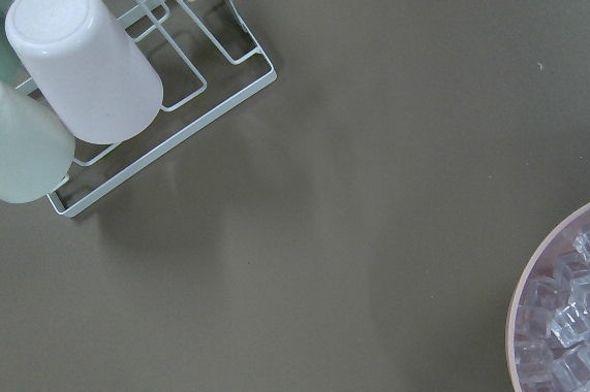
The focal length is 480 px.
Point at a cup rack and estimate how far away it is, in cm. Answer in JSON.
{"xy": [198, 43], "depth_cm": 43.7}
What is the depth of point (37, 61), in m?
0.28
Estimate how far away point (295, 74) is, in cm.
42.5
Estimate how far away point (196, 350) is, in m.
0.40
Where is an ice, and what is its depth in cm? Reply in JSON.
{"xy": [533, 356], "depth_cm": 32.5}
